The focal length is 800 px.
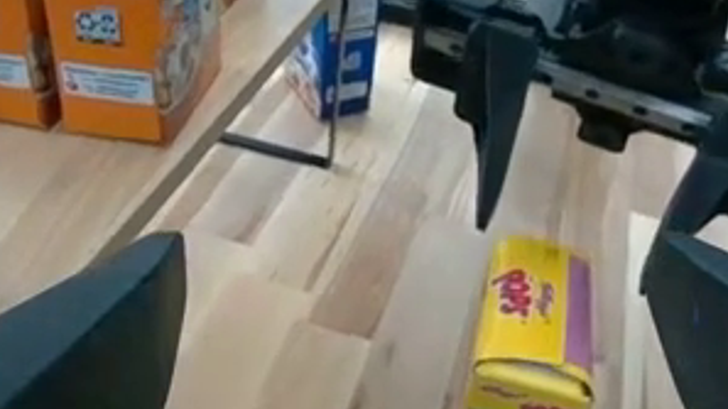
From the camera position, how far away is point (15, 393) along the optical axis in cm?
6.5

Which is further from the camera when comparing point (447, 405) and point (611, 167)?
point (611, 167)

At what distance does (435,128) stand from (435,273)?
0.159 m

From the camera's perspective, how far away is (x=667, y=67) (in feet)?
1.033

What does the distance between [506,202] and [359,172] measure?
104 mm

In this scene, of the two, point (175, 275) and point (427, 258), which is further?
point (427, 258)

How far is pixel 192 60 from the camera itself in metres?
0.316

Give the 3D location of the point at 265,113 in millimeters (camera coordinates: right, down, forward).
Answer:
(-75, -70, 607)

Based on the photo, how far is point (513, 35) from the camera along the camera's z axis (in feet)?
1.014

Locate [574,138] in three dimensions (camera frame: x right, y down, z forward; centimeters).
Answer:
(16.4, -5.2, 62.0)

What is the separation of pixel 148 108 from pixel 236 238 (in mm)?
206

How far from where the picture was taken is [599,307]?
478mm

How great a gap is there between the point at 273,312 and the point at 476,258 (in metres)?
0.134

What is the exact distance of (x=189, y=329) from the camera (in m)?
0.435

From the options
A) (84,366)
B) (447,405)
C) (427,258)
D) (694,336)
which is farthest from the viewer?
(427,258)

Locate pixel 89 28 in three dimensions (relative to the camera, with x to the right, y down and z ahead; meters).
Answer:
(-0.098, -0.063, 0.278)

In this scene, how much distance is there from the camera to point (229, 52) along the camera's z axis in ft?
1.227

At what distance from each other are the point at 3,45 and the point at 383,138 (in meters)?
0.342

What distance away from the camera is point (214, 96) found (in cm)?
34.4

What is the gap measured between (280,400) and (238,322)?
0.057 meters

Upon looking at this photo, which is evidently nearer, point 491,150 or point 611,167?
point 491,150

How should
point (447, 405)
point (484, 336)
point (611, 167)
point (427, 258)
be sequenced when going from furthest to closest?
point (611, 167)
point (427, 258)
point (447, 405)
point (484, 336)

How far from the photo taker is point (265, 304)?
1.491 feet
